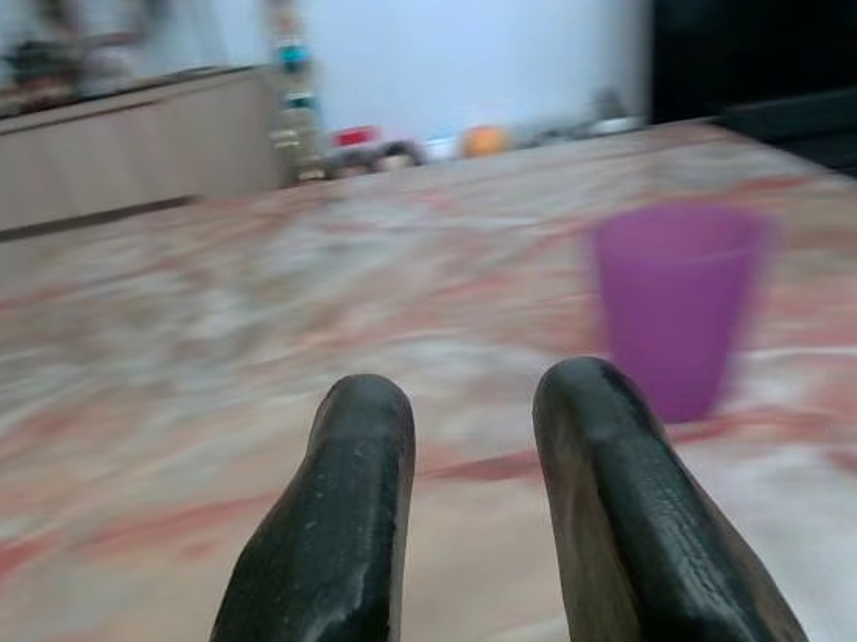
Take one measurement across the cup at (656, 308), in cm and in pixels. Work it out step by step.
True size: about 5.6 cm
Opposite edges: (600, 300), (747, 321)
Size in pixels = sqrt((747 - 600)^2 + (321 - 300)^2) = 148 px
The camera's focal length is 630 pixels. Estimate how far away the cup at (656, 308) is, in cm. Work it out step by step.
Distance = focal length * true size / size in pixels = 630 * 5.6 / 148 = 23.8 cm
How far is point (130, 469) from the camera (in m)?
0.310
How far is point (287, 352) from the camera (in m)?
0.399
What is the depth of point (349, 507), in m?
0.065
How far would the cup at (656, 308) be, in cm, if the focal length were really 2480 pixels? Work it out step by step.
Distance = focal length * true size / size in pixels = 2480 * 5.6 / 148 = 93.8 cm
